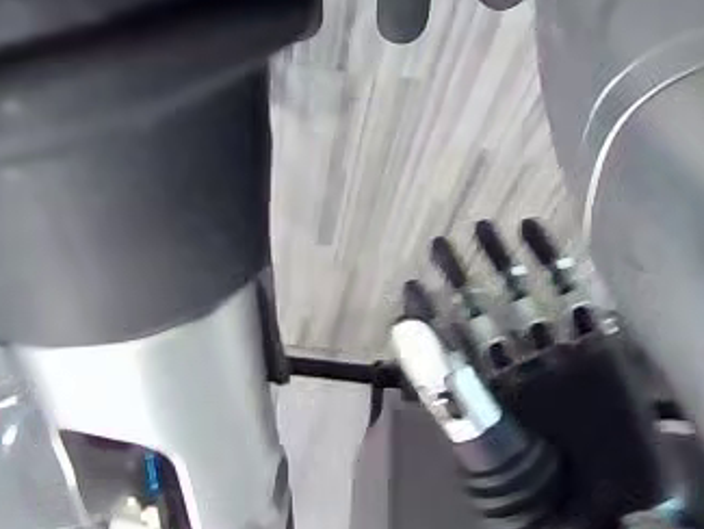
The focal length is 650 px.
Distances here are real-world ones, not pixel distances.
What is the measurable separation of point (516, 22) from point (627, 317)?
56.3cm

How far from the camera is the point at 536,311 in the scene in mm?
309

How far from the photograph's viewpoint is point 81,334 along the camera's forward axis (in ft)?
0.222

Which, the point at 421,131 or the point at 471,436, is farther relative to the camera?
the point at 421,131

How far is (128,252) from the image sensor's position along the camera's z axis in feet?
0.200

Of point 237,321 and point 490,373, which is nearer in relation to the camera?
point 237,321

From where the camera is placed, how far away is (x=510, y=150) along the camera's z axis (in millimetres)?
872

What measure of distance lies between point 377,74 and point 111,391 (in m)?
0.722

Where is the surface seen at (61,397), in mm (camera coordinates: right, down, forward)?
(-34, 15, 76)

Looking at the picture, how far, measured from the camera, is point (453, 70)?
0.752m

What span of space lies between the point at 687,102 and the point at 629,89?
20mm

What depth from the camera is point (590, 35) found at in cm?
21.2

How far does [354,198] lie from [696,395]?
2.600 ft

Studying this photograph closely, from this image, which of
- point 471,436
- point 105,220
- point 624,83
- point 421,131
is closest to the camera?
point 105,220

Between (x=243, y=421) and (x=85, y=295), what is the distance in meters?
0.029

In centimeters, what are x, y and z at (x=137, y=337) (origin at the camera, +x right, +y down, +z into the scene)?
(-2.3, 0.8, 6.9)

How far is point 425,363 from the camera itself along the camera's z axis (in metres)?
0.258

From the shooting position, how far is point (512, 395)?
291mm

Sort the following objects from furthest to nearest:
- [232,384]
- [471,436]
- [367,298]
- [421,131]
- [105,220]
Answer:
[367,298]
[421,131]
[471,436]
[232,384]
[105,220]

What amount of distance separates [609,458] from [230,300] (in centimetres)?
23.1

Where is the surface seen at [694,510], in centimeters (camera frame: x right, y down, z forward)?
(11.2, 8.0, 23.6)

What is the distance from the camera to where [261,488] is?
9.3 cm

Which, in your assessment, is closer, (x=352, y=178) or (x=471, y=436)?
(x=471, y=436)
